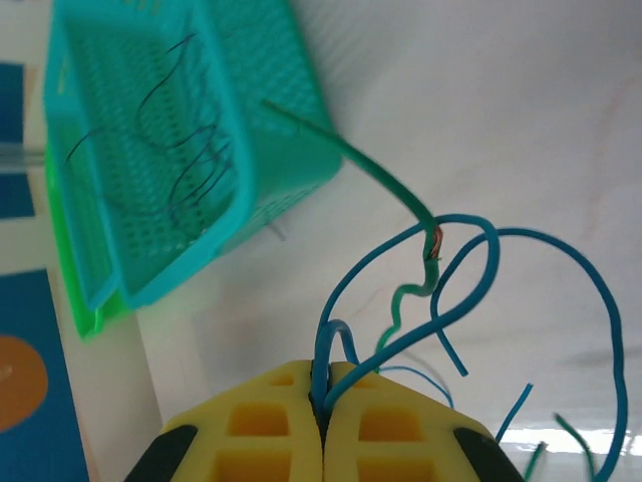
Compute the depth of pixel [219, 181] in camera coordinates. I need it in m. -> 0.406 meters
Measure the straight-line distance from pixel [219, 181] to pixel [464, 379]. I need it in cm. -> 29.5 centimeters
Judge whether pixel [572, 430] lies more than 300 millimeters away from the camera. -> no
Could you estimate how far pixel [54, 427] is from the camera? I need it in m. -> 0.696 meters
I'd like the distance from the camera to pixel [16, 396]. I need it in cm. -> 68.1 centimeters
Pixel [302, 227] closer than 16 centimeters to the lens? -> no
